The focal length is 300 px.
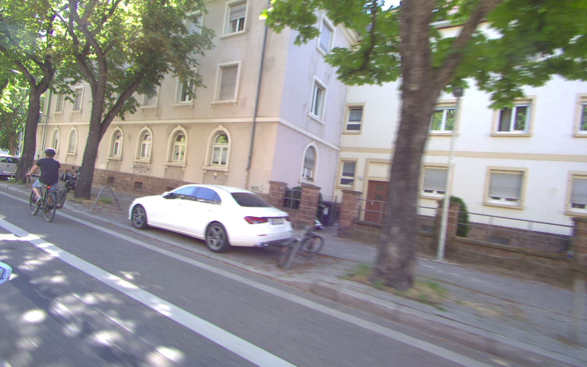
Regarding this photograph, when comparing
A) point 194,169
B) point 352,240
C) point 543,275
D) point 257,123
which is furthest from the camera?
point 194,169

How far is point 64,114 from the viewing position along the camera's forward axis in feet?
75.6

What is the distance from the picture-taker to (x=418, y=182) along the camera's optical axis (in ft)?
16.8

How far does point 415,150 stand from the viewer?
5.02 metres

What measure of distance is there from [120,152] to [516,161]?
2078cm

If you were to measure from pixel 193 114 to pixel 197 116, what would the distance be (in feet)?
0.99

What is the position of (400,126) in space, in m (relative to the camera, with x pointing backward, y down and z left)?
(-5.19, -1.08, -1.81)

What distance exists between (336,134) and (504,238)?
915cm

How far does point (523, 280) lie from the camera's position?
7296 mm

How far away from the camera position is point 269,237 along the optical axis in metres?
6.73

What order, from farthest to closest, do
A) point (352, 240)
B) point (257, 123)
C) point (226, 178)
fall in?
point (226, 178) → point (257, 123) → point (352, 240)

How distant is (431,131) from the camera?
5.08 meters

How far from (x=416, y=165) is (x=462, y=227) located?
6.43m

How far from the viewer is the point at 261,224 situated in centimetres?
662

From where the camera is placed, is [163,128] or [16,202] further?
[163,128]

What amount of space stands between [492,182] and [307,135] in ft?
27.8

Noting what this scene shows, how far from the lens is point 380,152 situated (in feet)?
52.4

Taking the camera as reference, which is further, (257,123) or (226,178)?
(226,178)

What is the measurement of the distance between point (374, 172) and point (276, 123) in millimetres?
6511

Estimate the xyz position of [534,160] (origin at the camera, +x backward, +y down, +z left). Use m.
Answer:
(-12.51, -1.26, -9.93)

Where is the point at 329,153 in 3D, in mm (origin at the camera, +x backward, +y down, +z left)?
(-16362, -1999, -1898)

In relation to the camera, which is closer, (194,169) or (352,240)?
(352,240)

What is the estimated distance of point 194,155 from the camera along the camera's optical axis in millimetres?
14748
